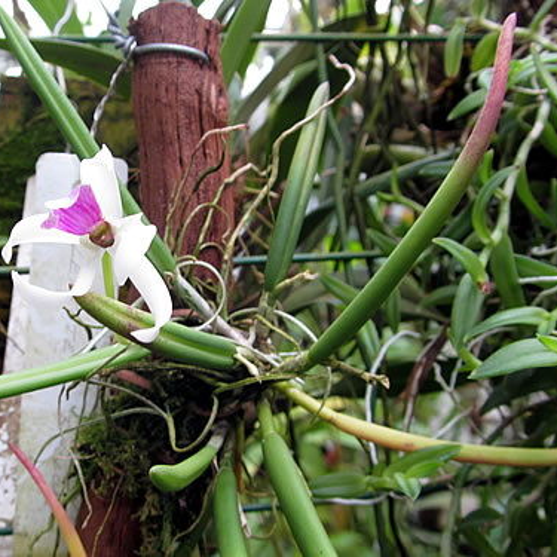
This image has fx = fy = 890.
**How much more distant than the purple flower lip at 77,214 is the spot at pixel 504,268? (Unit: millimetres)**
112 millimeters.

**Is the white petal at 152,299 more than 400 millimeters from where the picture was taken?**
No.

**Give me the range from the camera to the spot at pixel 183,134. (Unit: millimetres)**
325 millimeters.

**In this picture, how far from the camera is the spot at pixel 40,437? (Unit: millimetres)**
331 millimeters.

